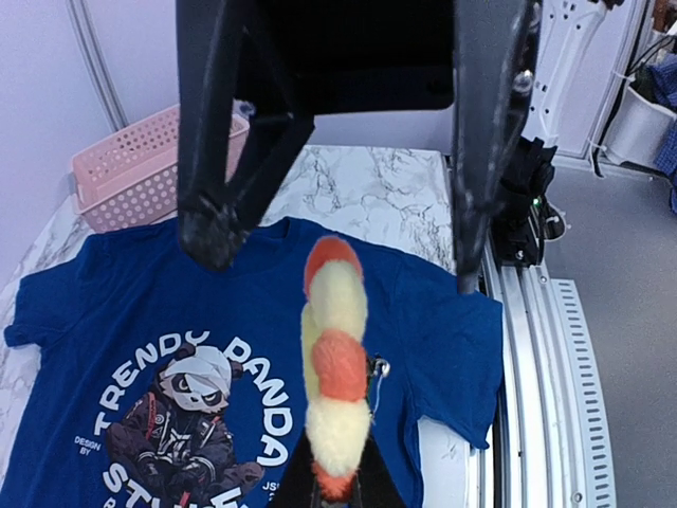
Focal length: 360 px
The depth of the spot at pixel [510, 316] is 39 centimeters.
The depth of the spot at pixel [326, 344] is 6 centimeters.
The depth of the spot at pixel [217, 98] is 7 centimeters.
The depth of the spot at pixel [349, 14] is 9 centimeters.
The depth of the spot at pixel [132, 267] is 44 centimeters.
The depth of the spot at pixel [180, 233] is 7 centimeters.
